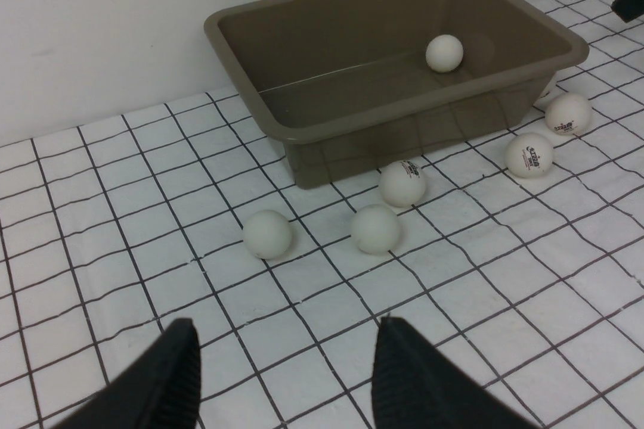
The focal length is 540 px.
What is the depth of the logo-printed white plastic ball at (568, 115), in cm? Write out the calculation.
Real size ≈ 3.8 cm
Edge pixels: (568, 93), (568, 133)
Size in pixels = 133 - 93 = 40 px
Depth = focal length · real size / size in pixels = 540 · 3.8 / 40 = 51.3 cm
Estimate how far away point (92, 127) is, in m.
0.58
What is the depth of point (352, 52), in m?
0.62
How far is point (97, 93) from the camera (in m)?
0.57
